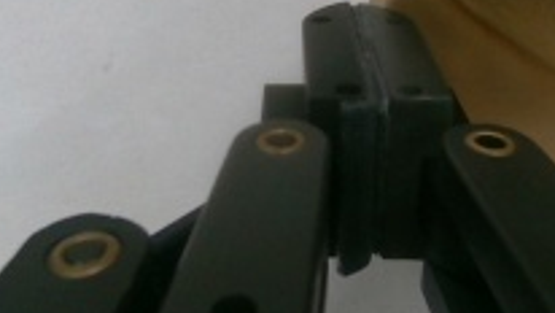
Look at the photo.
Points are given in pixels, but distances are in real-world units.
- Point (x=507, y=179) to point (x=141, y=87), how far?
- The distance is about 8.9 cm.
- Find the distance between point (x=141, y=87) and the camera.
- Close to 13.6 cm.
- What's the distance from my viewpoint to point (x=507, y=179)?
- Roughly 7.2 cm.
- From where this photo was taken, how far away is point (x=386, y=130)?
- The depth is 8.6 cm.
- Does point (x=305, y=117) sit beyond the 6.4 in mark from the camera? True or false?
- false
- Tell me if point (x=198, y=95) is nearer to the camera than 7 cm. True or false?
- false
